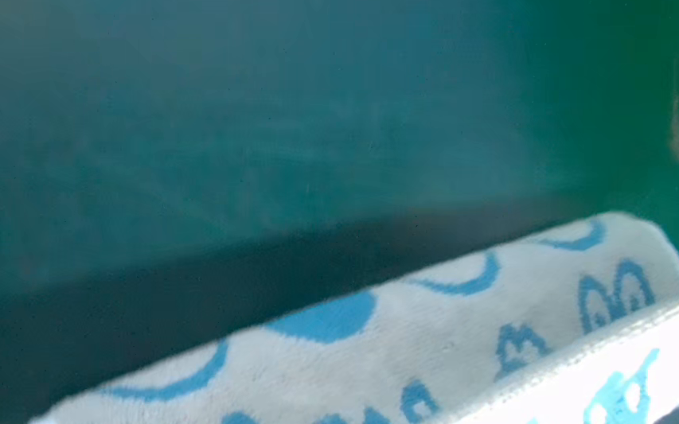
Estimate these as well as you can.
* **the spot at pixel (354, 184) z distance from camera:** 20.9 centimetres
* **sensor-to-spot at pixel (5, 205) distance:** 13.3 centimetres
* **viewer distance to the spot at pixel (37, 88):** 14.3 centimetres
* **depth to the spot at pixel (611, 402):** 19.9 centimetres
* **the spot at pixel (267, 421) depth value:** 13.8 centimetres
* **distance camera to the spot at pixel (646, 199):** 31.0 centimetres
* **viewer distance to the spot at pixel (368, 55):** 21.8 centimetres
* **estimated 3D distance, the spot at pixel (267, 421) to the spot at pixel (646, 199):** 23.7 centimetres
